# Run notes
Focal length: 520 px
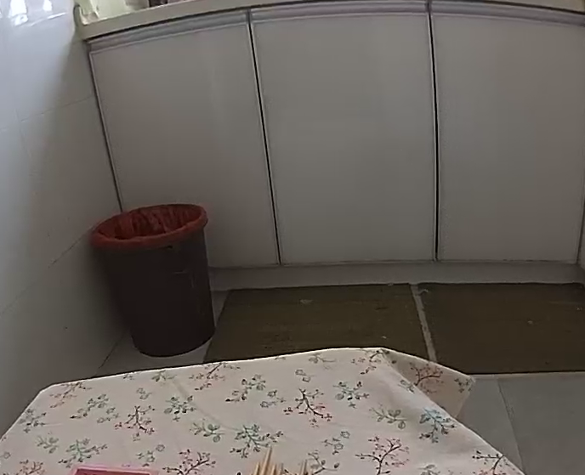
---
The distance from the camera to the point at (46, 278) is 1.0 m.
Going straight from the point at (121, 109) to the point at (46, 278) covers 0.5 m.
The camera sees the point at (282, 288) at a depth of 1.4 m.
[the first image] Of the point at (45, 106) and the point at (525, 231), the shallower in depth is the point at (45, 106).
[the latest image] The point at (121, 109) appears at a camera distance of 1.2 m.
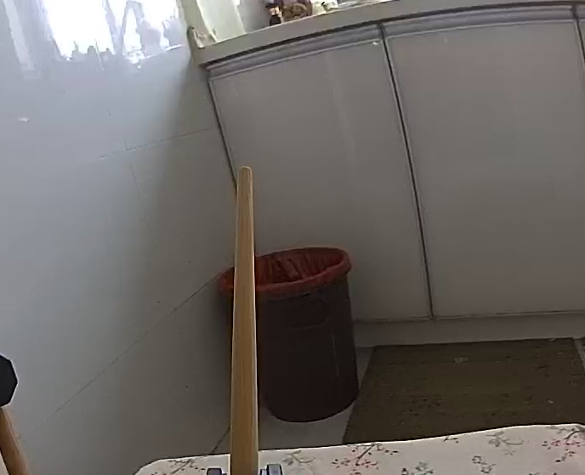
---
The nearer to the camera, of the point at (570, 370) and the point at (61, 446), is the point at (61, 446).
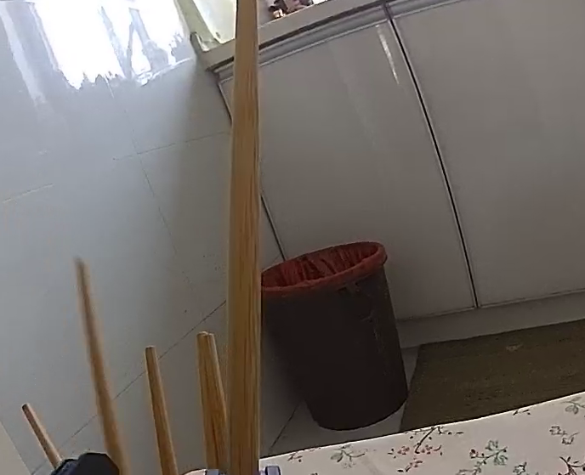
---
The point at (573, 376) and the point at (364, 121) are 0.6 m apart.
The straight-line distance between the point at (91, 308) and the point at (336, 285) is 0.4 m.
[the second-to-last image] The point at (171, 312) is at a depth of 0.9 m.
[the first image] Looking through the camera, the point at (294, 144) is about 1.2 m away.
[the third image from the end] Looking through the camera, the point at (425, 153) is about 1.2 m away.
